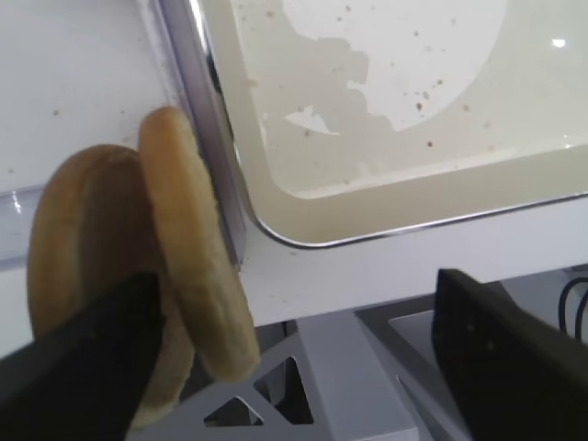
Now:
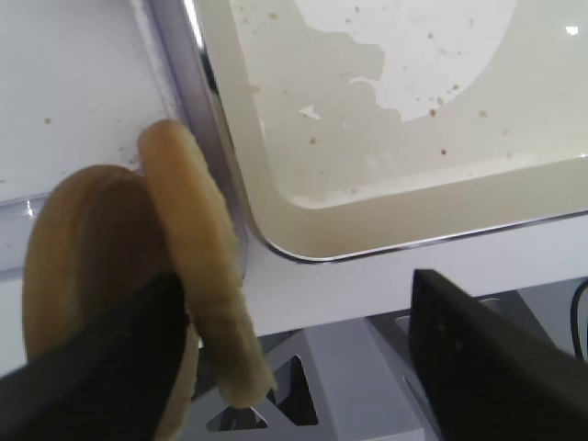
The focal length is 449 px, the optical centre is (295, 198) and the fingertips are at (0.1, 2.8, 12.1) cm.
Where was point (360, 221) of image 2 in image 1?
[352, 210]
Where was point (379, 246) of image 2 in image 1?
[370, 232]
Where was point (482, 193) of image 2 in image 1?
[466, 183]
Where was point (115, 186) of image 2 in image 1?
[124, 165]
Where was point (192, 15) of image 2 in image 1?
[195, 10]
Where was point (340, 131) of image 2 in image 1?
[331, 125]
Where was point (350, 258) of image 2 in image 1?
[343, 243]
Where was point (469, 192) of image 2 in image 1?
[453, 183]
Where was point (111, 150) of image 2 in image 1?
[116, 139]
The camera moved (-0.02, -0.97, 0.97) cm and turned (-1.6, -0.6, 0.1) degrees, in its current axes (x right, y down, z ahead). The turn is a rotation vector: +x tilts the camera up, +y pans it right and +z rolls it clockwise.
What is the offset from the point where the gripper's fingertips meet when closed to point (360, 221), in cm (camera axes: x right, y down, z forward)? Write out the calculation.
In image 1: (352, 210)
Lens distortion: small
With the camera's turn undone = (352, 210) rotated by (1.6, 0.6, -0.1) degrees = (357, 197)
Parallax in y = 197 - 221 = -24 px
Pixels from centre = 197 - 198 = -1 px
Depth = (focal length × move down - pixels from centre × move ahead) / parallax = (449 × (-0.97) - (-1) × 0.97) / (-24) = (-435.53 - (-0.97)) / (-24) = -434.56 / (-24) = 18.1 cm
Right of the camera = (x - centre x) × depth / focal length = (360 - 295) × 18.1 / 449 = 2.6 cm
Down from the camera = (y - centre y) × depth / focal length = (221 - 198) × 18.1 / 449 = 0.9 cm
From the fingertips = (right, down, depth) - fingertips = (2.6, 0.9, 18.1) - (0.1, 2.8, 12.1) = (2.5, -1.9, 6.0) cm
If I closed now, would that point be between the fingertips? no
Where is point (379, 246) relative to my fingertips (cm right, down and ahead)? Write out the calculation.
In image 1: (370, 232)
Lens distortion: small
With the camera's turn undone = (370, 232) rotated by (1.6, 0.6, -0.1) degrees = (375, 219)
Parallax in y = 219 - 246 = -27 px
Pixels from centre = 219 - 198 = 21 px
Depth = (focal length × move down - pixels from centre × move ahead) / parallax = (449 × (-0.97) - 21 × 0.97) / (-27) = (-435.53 - 20.37) / (-27) = -455.9 / (-27) = 16.9 cm
Right of the camera = (x - centre x) × depth / focal length = (379 - 295) × 16.9 / 449 = 3.2 cm
Down from the camera = (y - centre y) × depth / focal length = (246 - 198) × 16.9 / 449 = 1.8 cm
From the fingertips = (right, down, depth) - fingertips = (3.2, 1.8, 16.9) - (0.1, 2.8, 12.1) = (3.1, -1.0, 4.8) cm
If I closed now, would that point be between the fingertips? no
